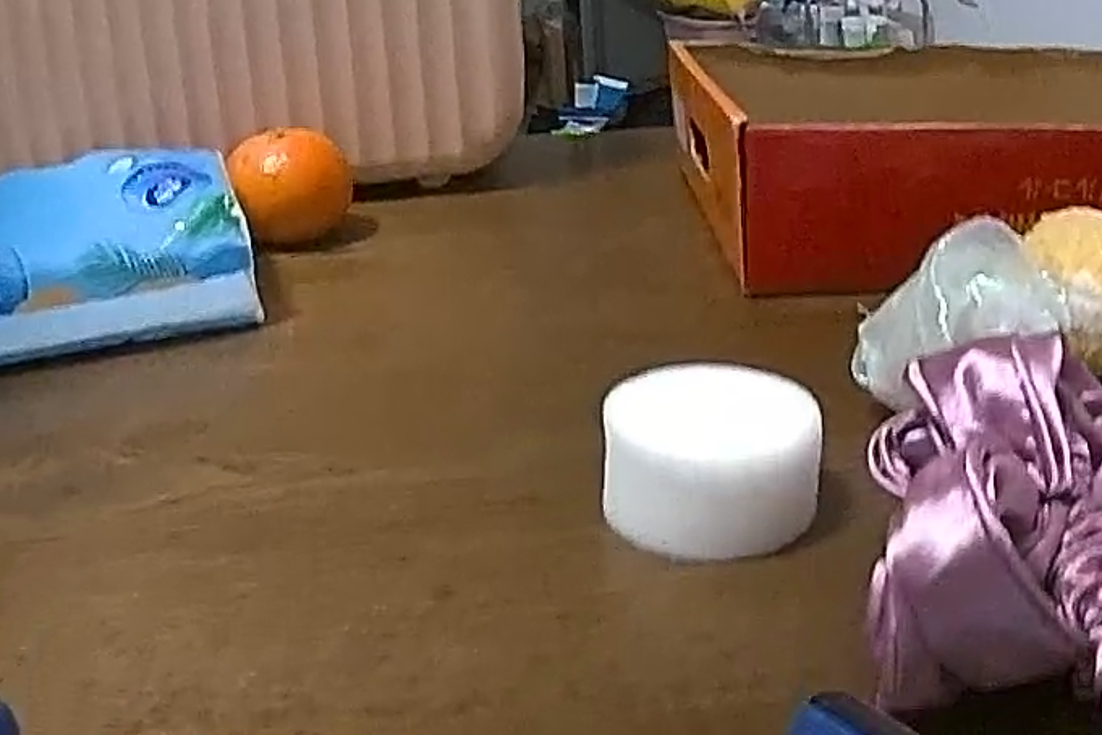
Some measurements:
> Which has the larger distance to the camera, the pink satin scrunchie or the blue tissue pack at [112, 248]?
The blue tissue pack lies farther out.
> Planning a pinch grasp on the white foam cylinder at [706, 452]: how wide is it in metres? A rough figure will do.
Somewhere near 0.06 meters.
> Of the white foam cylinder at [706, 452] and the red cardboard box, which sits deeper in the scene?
The red cardboard box is the farther one.
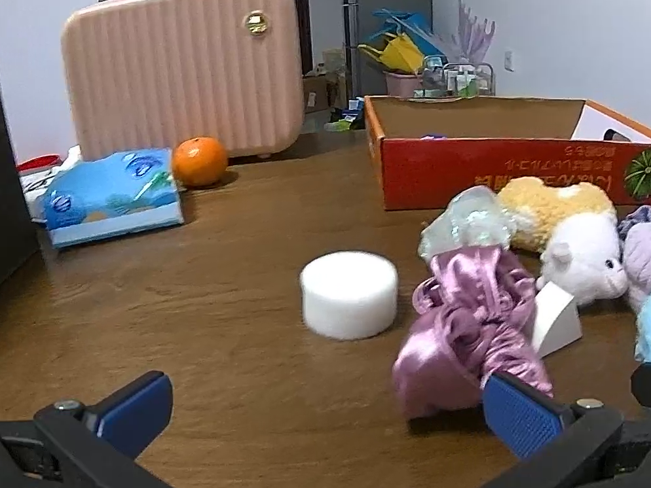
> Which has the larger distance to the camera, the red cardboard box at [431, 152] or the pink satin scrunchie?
The red cardboard box lies farther out.
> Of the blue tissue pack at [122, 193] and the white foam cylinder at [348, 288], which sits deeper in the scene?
The blue tissue pack is the farther one.
